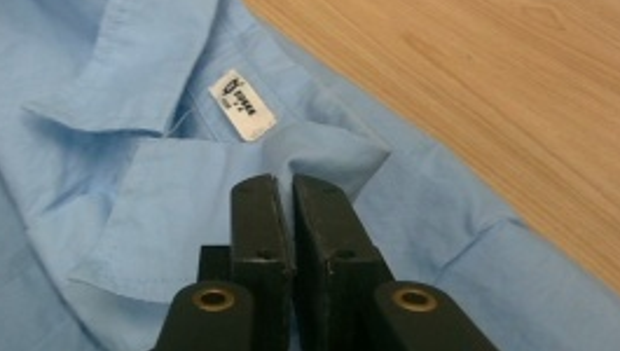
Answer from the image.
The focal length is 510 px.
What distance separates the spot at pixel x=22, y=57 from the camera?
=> 193 millimetres
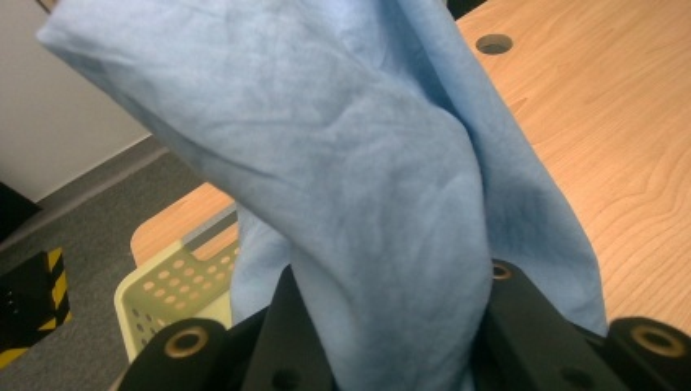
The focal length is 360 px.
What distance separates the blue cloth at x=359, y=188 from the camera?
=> 63 millimetres
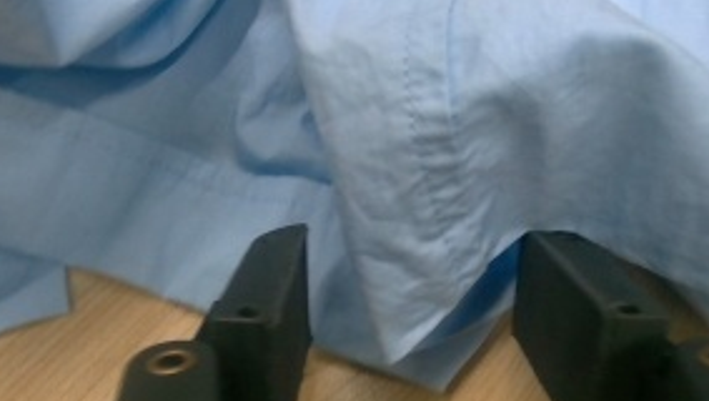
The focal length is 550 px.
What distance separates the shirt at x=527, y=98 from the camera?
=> 78 millimetres
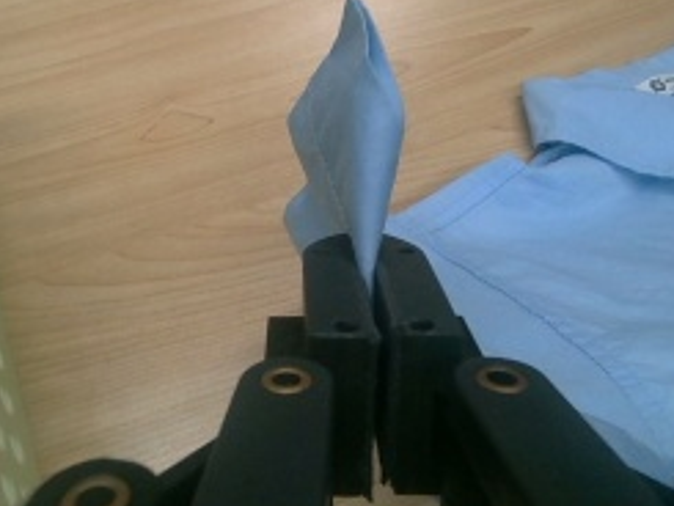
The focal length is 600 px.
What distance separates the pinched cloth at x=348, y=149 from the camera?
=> 123 millimetres
